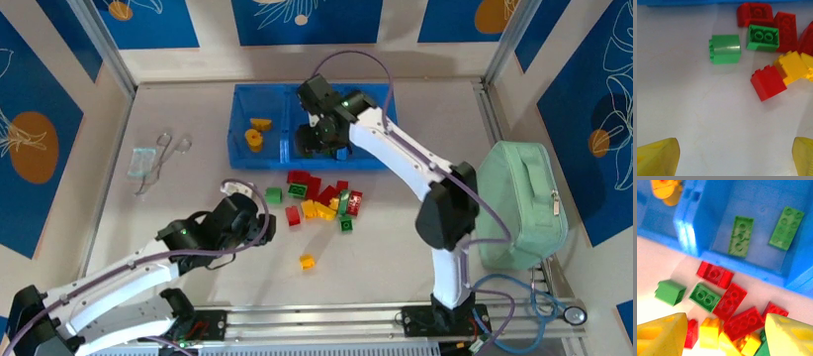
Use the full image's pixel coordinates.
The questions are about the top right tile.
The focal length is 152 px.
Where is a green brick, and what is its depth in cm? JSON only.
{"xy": [724, 49], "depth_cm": 20.8}
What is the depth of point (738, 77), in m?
0.235
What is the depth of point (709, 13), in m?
0.255
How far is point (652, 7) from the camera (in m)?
0.241
